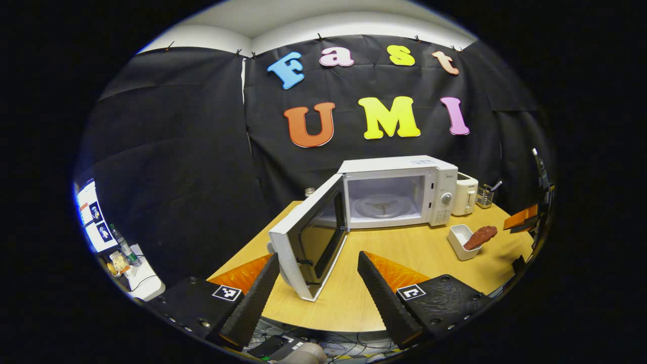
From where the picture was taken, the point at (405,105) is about 76 cm away.
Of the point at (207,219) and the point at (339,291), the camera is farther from the point at (207,219).
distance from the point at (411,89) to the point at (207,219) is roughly 148 cm
